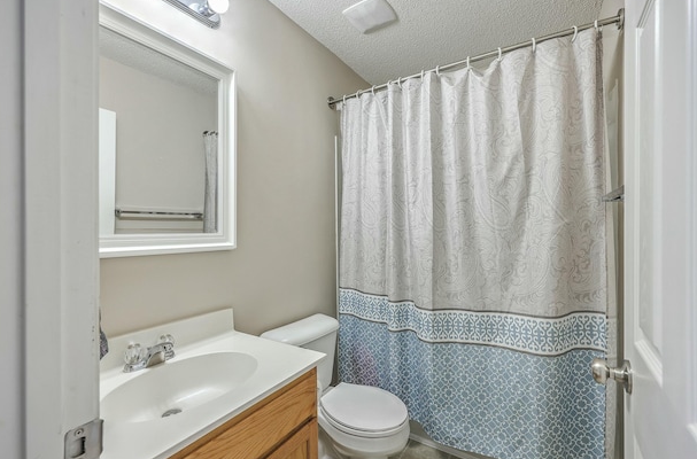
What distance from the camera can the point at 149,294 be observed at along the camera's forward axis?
108 cm

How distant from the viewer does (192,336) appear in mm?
1178

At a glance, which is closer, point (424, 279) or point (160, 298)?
point (160, 298)

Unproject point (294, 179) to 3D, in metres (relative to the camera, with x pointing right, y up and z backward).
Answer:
(-0.30, 0.28, -1.67)

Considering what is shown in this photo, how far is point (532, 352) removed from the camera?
1259 millimetres

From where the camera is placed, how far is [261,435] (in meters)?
0.83

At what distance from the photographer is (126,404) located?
0.90 m

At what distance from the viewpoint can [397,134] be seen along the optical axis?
166cm

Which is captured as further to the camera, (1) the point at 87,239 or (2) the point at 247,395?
(2) the point at 247,395

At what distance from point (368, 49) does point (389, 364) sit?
188 cm

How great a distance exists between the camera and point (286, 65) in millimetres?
1628

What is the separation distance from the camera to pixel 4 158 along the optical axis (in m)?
0.31

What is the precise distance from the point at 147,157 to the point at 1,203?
0.92 metres

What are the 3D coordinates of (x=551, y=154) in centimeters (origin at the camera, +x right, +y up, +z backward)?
(85, 31, -123)

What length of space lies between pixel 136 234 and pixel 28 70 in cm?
84

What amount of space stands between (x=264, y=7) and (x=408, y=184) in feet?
3.74

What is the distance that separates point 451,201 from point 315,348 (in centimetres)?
101

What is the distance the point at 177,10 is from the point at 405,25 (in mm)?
1096

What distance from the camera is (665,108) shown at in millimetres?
437

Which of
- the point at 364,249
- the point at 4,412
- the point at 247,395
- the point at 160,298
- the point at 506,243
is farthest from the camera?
the point at 364,249

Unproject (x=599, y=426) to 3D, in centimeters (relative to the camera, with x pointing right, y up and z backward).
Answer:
(102, -80, -117)

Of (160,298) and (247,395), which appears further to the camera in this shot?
(160,298)

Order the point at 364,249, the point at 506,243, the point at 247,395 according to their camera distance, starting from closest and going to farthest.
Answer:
the point at 247,395, the point at 506,243, the point at 364,249
